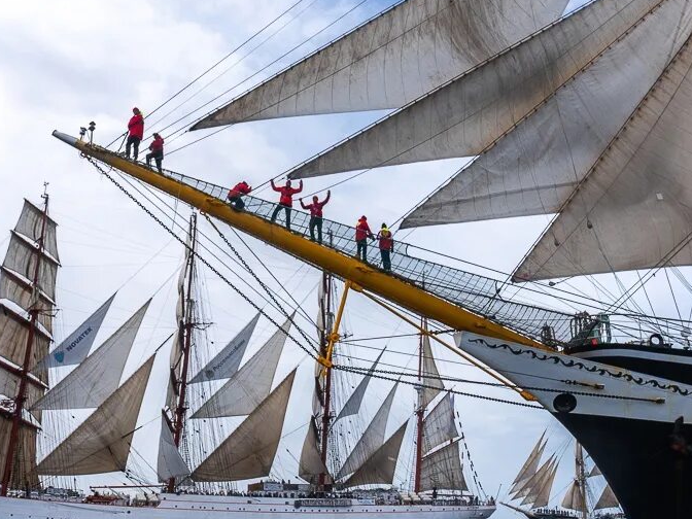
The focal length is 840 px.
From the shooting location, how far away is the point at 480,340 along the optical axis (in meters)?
20.0

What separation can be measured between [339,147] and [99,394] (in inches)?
1115

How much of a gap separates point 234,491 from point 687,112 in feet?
103

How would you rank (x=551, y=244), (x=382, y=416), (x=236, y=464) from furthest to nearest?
1. (x=382, y=416)
2. (x=236, y=464)
3. (x=551, y=244)

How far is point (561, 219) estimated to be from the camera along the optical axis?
20534 millimetres

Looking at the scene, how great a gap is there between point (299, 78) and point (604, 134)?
800 cm

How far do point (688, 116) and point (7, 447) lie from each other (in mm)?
38971

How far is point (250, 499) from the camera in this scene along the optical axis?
41014mm

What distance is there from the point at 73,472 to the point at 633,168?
107 feet

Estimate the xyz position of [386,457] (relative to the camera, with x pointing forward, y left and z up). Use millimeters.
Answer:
(52062, -2485, -12250)

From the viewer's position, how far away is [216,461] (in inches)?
1725

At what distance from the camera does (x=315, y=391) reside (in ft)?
166

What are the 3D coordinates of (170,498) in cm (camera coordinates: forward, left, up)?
(4090, 867, -1183)

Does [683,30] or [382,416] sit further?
[382,416]

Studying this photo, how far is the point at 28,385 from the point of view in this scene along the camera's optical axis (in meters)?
47.1

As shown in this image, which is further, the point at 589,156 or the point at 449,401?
the point at 449,401

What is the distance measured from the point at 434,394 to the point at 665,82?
125 ft

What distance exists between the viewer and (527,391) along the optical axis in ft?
65.2

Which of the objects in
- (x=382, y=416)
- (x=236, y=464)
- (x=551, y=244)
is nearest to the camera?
(x=551, y=244)

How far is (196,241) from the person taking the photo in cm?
2260

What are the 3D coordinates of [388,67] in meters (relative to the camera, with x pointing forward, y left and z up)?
(21.14, -1.07, 4.84)

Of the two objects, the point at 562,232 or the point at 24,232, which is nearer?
the point at 562,232

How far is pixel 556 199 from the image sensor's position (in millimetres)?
21111
